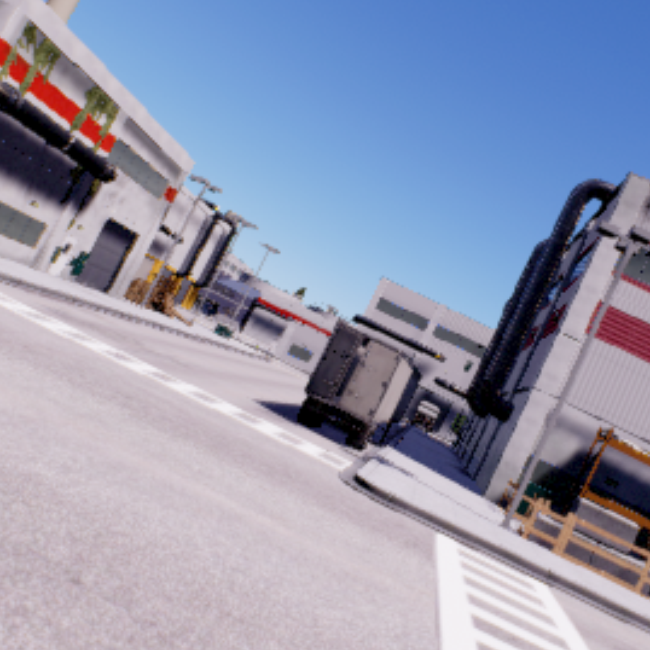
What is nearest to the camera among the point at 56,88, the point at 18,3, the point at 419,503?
the point at 419,503

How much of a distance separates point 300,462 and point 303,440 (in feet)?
15.9

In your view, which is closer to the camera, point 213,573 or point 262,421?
point 213,573

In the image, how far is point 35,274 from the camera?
129 feet

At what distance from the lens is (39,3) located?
1392 inches

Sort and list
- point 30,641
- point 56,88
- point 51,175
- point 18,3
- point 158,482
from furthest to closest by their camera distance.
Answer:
point 51,175
point 56,88
point 18,3
point 158,482
point 30,641

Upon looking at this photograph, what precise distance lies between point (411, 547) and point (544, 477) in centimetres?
1743

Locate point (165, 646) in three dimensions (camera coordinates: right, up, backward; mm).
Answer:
(-1176, -2506, -6298)

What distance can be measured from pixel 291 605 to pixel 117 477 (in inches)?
129

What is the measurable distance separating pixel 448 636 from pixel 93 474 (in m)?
4.95

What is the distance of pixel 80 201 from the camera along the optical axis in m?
45.9

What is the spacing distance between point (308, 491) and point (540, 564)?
6654 mm

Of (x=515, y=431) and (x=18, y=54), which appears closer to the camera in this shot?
(x=515, y=431)

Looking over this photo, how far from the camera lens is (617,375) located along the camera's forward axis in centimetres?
3047

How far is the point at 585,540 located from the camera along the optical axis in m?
22.5

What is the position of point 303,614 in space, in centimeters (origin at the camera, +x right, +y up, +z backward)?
(-16, -309, -837)

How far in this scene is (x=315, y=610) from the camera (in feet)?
28.6

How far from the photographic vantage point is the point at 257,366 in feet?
190

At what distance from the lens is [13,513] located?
776cm

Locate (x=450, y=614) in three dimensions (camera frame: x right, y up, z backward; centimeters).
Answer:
(189, -421, -1106)

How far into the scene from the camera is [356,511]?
16113mm

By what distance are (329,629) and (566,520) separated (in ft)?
52.8
